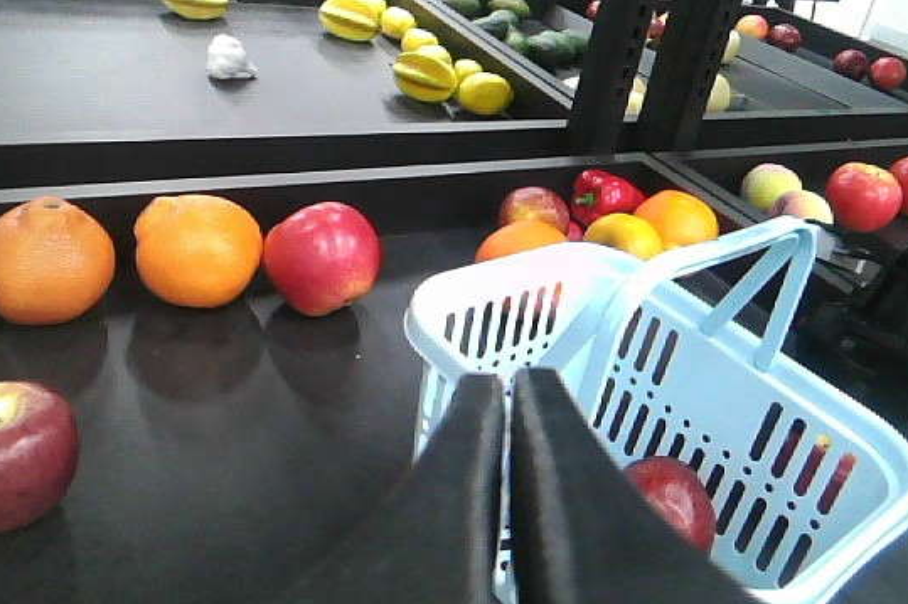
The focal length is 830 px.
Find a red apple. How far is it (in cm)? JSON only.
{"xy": [32, 423], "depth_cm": 46.2}
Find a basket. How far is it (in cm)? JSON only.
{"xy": [816, 485], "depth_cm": 50.1}
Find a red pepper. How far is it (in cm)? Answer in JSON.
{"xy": [602, 194], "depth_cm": 94.0}
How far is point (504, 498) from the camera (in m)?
0.102
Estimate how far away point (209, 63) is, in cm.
113.6
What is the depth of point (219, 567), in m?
0.483
